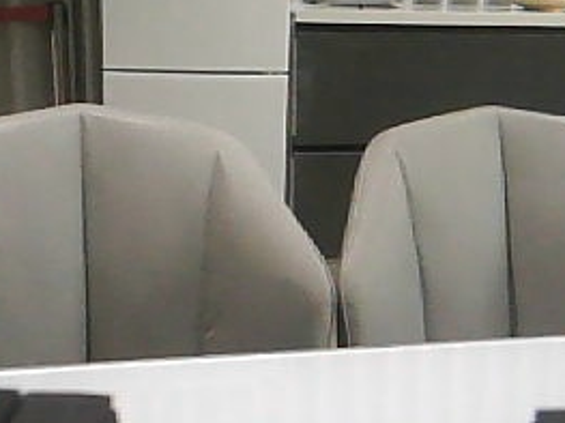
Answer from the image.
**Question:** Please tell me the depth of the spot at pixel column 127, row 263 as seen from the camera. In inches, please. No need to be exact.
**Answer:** 46in

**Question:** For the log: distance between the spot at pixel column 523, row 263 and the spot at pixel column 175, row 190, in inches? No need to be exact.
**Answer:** 17in

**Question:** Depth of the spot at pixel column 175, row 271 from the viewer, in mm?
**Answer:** 1155mm

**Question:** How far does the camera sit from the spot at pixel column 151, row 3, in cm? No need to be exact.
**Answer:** 319cm

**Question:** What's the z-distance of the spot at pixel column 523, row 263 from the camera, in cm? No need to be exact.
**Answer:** 126cm

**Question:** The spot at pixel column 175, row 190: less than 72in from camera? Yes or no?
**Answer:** yes

